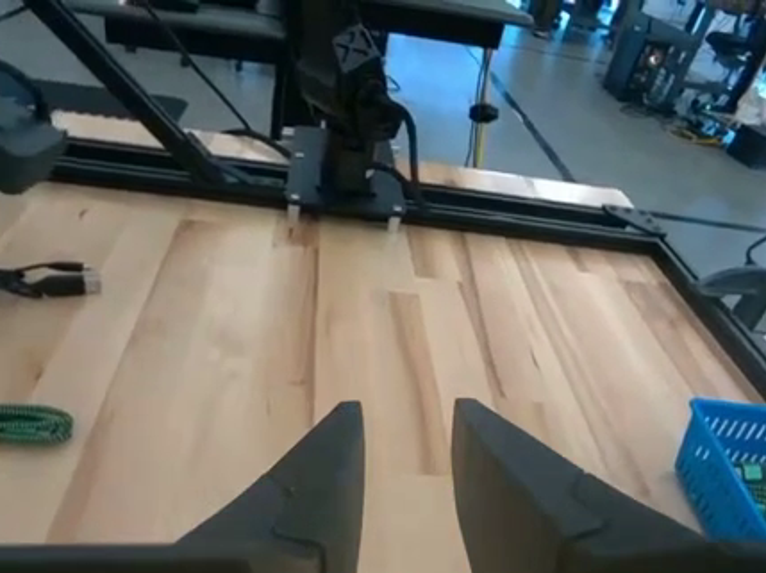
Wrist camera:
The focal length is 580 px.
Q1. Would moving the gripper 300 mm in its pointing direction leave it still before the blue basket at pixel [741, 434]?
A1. no

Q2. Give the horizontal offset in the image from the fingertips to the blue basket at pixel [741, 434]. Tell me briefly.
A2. Roughly 252 mm to the right.

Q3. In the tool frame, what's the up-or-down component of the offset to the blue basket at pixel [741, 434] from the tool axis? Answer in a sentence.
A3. The blue basket at pixel [741, 434] is 152 mm down.

